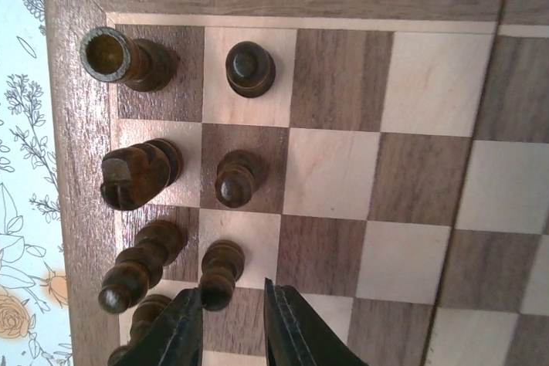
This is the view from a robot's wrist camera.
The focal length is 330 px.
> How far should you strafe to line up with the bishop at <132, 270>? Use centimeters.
left 3.0 centimeters
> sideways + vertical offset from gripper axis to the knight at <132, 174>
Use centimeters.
left 2.8 centimeters and up 3.9 centimeters
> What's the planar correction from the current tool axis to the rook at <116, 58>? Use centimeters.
left 3.2 centimeters and up 6.5 centimeters
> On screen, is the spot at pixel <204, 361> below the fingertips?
yes
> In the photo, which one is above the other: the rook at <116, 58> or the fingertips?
the rook at <116, 58>
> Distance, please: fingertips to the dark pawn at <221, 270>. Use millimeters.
14 millimeters
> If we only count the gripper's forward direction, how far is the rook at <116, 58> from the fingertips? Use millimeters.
18 millimeters
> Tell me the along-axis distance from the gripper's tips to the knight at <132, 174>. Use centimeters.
0.5 centimeters
